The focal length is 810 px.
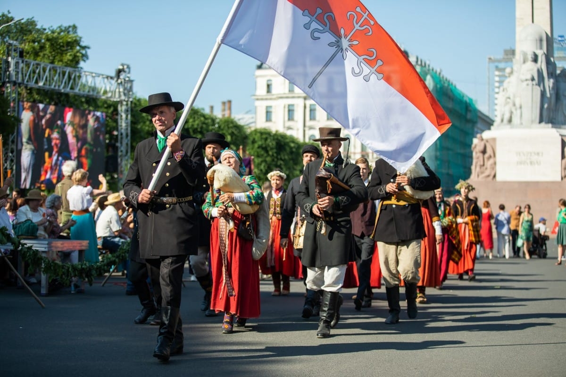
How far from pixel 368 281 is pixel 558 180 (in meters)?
26.7

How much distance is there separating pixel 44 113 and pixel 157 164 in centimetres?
2823

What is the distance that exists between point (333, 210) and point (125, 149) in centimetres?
3180

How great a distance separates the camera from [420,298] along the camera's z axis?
1170cm

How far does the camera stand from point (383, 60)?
7.54 m

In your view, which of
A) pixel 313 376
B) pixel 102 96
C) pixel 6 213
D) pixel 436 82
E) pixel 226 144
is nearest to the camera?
pixel 313 376

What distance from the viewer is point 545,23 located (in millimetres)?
39594

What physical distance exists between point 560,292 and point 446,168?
5686 centimetres

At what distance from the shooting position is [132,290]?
1180 cm

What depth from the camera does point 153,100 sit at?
269 inches

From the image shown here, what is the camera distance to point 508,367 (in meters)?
6.45

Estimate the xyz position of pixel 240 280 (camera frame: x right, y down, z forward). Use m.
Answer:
(-0.42, 0.92, 8.13)

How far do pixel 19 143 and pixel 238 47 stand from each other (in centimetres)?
2700

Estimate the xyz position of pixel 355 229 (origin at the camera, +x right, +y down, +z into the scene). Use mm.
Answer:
(1023, 576, 11352)

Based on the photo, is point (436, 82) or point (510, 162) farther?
point (436, 82)

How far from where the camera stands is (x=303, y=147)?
33.8 feet

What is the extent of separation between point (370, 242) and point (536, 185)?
2604 centimetres

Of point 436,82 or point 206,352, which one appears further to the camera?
point 436,82

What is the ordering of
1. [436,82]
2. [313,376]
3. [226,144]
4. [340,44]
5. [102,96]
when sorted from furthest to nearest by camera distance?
[436,82] → [102,96] → [226,144] → [340,44] → [313,376]

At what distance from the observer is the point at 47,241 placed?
11.6 metres

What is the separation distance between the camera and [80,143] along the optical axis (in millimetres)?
35375

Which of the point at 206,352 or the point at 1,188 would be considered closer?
the point at 206,352

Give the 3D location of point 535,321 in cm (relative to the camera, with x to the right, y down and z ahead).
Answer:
(292, 154, 934)
